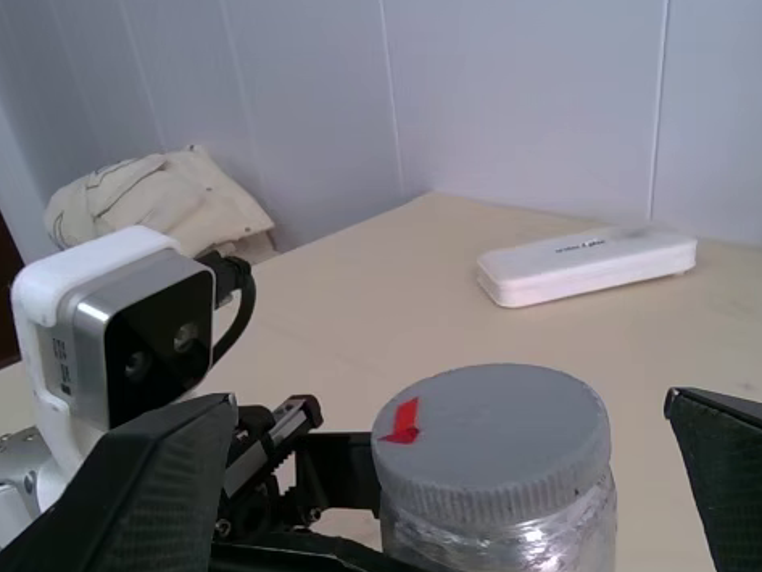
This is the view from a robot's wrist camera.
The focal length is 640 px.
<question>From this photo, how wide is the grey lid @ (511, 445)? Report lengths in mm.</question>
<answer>approx. 49 millimeters</answer>
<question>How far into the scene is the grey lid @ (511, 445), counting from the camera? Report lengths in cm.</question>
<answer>approx. 12.8 centimeters</answer>
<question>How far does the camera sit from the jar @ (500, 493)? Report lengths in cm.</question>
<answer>approx. 11.9 centimeters</answer>
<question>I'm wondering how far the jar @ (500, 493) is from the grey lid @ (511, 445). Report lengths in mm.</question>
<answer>approx. 13 millimeters</answer>
